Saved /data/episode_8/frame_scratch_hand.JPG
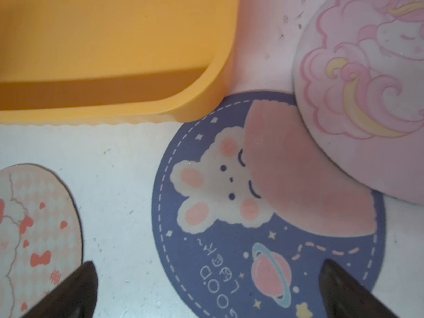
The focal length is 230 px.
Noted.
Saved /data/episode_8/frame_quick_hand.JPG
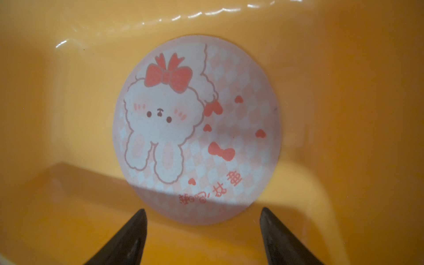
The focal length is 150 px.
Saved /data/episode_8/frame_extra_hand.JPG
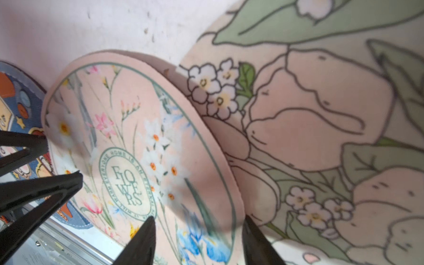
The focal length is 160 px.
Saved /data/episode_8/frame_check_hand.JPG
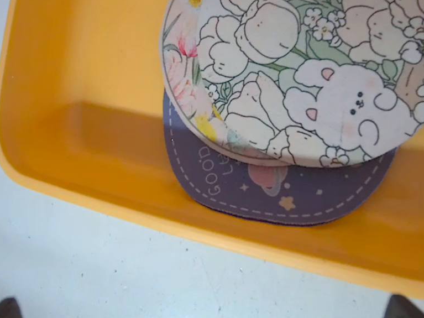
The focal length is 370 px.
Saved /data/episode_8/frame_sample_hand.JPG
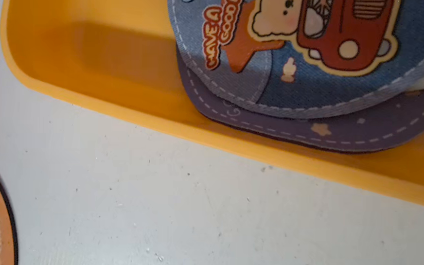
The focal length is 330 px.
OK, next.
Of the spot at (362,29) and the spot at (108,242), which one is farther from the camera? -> the spot at (108,242)
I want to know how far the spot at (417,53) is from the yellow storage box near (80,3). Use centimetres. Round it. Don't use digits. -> twenty-five centimetres
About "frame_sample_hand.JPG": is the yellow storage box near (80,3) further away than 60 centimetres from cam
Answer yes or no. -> no
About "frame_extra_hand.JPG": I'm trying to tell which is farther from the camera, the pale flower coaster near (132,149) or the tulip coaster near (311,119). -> the pale flower coaster
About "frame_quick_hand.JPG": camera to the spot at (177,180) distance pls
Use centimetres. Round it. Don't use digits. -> fifteen centimetres
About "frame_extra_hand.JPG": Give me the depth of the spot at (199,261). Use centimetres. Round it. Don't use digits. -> thirteen centimetres
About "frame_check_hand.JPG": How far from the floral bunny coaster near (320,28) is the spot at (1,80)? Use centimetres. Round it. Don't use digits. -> twenty-five centimetres
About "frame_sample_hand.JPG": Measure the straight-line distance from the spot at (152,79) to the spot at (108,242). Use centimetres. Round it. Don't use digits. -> fourteen centimetres
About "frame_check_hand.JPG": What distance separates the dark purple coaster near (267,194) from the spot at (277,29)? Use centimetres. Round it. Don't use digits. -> eleven centimetres
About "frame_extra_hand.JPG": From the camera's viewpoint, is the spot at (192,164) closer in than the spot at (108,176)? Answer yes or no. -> yes
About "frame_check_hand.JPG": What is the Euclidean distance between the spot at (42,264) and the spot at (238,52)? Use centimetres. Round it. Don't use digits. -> twenty-six centimetres
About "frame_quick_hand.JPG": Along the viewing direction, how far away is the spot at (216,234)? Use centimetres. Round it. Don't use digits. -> fourteen centimetres
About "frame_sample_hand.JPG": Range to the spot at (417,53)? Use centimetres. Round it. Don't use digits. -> twenty-one centimetres
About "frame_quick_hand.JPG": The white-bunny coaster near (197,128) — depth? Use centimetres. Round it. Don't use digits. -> fourteen centimetres
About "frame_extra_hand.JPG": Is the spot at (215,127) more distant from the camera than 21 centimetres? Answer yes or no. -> no
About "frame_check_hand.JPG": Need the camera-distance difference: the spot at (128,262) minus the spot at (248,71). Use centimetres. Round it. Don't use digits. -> seven centimetres
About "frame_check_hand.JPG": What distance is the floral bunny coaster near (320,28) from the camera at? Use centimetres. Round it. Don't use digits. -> twenty-four centimetres
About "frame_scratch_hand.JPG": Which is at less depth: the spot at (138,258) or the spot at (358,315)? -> the spot at (358,315)
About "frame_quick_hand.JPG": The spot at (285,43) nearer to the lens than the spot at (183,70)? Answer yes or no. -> yes
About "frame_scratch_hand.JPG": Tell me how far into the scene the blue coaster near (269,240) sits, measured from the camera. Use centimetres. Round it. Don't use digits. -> eighteen centimetres
